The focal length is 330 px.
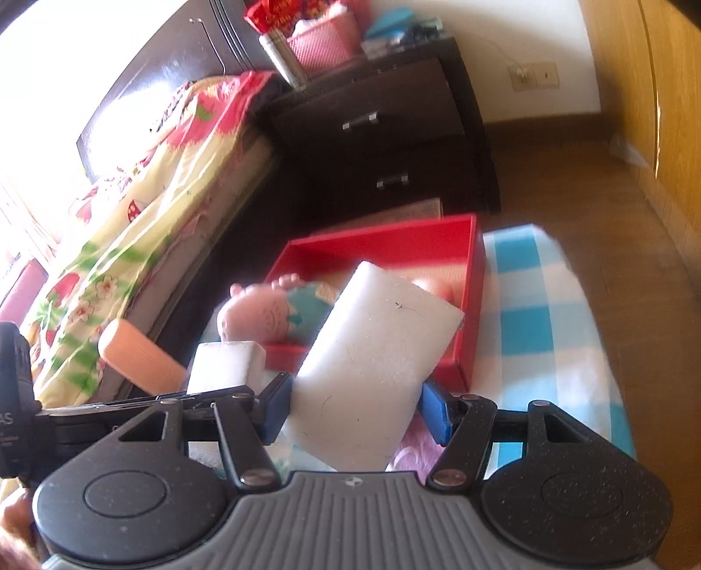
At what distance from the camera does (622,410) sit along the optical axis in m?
0.217

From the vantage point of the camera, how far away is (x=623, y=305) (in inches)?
19.36

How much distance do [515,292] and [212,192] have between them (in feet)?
2.058

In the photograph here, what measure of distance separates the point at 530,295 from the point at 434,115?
1.694 ft

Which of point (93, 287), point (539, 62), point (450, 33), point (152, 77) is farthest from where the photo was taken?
point (152, 77)

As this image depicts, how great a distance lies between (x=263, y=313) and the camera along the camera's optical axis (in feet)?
1.150

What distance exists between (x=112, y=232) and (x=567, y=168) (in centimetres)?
129.8

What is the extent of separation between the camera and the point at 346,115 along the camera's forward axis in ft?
2.249

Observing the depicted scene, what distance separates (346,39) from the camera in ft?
2.233

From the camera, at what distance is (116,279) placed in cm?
48.6

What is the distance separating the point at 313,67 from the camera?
749 mm

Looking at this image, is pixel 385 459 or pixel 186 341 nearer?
pixel 385 459

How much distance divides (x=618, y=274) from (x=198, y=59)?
1.431 metres

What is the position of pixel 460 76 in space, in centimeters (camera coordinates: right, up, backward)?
(22.7, 48.3, -53.9)

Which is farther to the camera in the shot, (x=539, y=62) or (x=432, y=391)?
(x=539, y=62)

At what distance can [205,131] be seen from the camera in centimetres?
73.3

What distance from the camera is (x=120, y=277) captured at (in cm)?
49.0

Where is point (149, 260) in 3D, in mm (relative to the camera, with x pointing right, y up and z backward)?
(-360, 79, -495)

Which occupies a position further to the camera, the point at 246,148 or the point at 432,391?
the point at 246,148

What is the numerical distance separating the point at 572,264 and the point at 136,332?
2.663ft

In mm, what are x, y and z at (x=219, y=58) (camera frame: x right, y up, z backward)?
(-460, 852, -820)

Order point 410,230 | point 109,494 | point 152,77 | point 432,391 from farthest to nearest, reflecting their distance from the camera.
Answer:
1. point 152,77
2. point 410,230
3. point 432,391
4. point 109,494

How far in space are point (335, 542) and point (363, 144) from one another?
0.825 m
